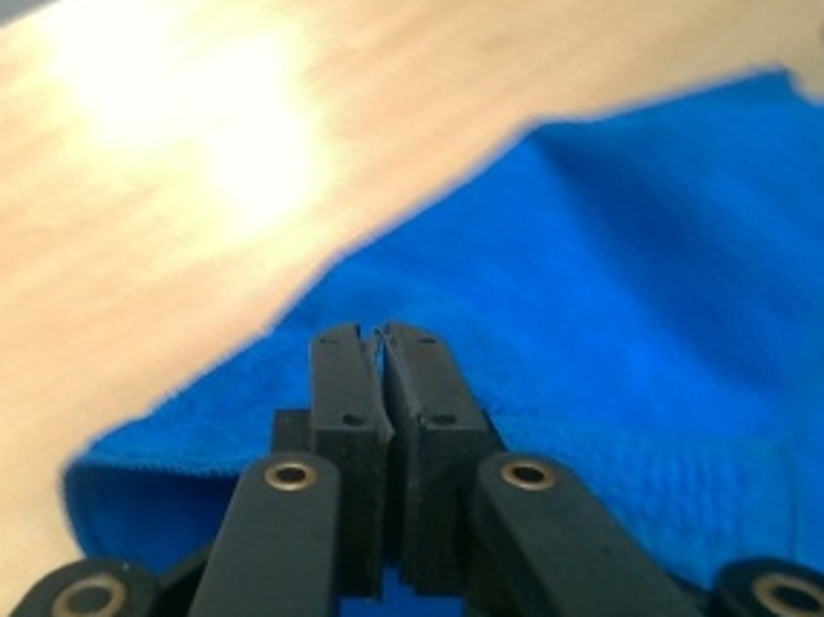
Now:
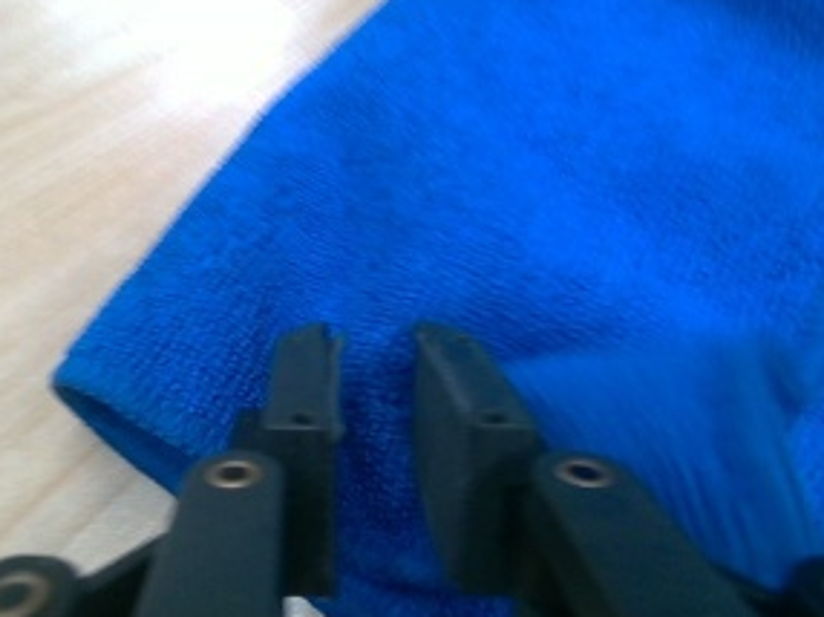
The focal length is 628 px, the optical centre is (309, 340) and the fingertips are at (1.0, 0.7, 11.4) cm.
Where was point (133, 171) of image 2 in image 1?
[196, 363]
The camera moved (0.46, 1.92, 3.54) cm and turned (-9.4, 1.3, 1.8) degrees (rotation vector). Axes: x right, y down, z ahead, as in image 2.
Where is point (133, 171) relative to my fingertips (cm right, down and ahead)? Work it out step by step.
Same point in image 1: (196, 363)
Lens distortion: small
Without the rotation = (196, 363) rotated by (9.4, -1.3, -1.8) degrees = (180, 263)
Disparity in y = 263 - 171 = 92 px
Pixels from centre = 263 - 340 = -77 px
Depth = (focal length · move down - pixels from centre · move ahead) / disparity = (628 · 1.92 - (-77) · 3.54) / 92 = (1205.76 - (-272.58)) / 92 = 1478.34 / 92 = 16.1 cm
Right of the camera = (x - centre x) · depth / focal length = (133 - 309) · 16.1 / 628 = -4.5 cm
Down from the camera = (y - centre y) · depth / focal length = (171 - 340) · 16.1 / 628 = -4.3 cm
Offset = (right, down, depth) - fingertips = (-4.5, -4.3, 16.1) - (1.0, 0.7, 11.4) = (-5.5, -5.0, 4.7) cm
If I closed now, would that point be between the fingertips? no
